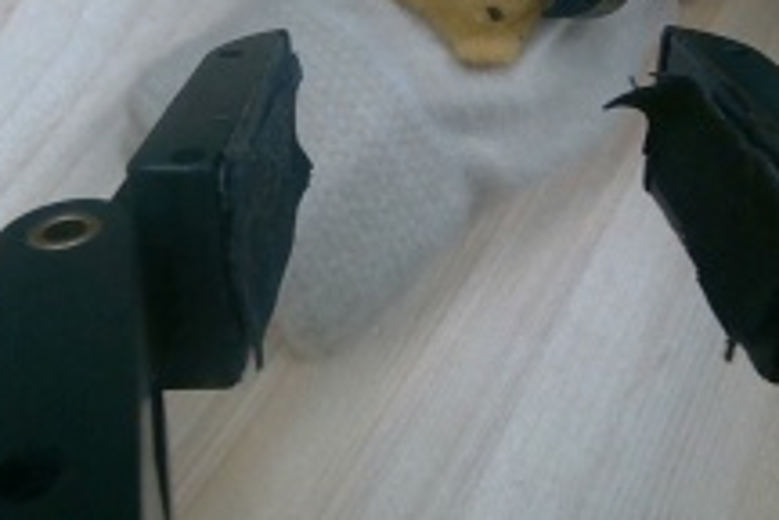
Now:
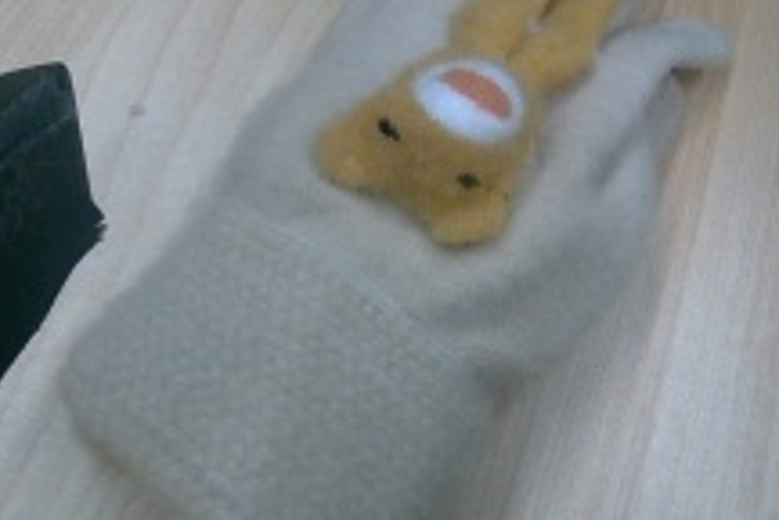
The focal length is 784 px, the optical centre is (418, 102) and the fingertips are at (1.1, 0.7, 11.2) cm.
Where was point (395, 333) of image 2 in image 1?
[411, 119]
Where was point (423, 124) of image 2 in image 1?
out of view
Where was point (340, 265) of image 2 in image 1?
[378, 56]
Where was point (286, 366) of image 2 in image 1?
[321, 121]
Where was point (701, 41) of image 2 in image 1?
out of view
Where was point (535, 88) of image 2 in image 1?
out of view
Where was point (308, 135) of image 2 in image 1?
out of view
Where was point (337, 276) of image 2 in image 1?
[373, 63]
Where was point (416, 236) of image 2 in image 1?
[441, 50]
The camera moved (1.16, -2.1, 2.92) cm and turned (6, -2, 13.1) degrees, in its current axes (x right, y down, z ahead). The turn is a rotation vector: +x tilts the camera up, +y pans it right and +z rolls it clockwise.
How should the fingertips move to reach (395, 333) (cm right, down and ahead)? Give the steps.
Same point in image 1: (411, 119)
Lens distortion: small
With the camera's turn undone = (411, 119) rotated by (-6, 2, -13.1) degrees = (452, 199)
Parallax in y = 199 − 333 = -134 px
Pixels from centre = 199 − 102 = 97 px
Depth = (focal length × move down − pixels from centre × move ahead) ÷ parallax = (784 × (-2.1) − 97 × 2.92) ÷ (-134) = (-1646.4 − 283.24) ÷ (-134) = -1929.64 ÷ (-134) = 14.4 cm
Right of the camera = (x − centre x) × depth ÷ focal length = (395 − 418) × 14.4 ÷ 784 = -0.4 cm
Down from the camera = (y − centre y) × depth ÷ focal length = (333 − 102) × 14.4 ÷ 784 = 4.2 cm
Offset = (right, down, depth) − fingertips = (-0.4, 4.2, 14.4) − (1.1, 0.7, 11.2) = (-1.5, 3.5, 3.2) cm
If I closed now, would that point be between the fingertips? no
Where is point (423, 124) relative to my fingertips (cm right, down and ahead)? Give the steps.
Same point in image 1: out of view, so can't triangulate
Estimated depth ≈ 14.9 cm
Right of the camera = (x − centre x) × depth ÷ focal length = (423 − 418) × 14.9 ÷ 784 = 0.1 cm
Down from the camera = (y − centre y) × depth ÷ focal length = (124 − 102) × 14.9 ÷ 784 = 0.4 cm
Offset = (right, down, depth) − fingertips = (0.1, 0.4, 14.9) − (1.1, 0.7, 11.2) = (-1.0, -0.3, 3.7) cm
If I closed now, would that point be between the fingertips? no
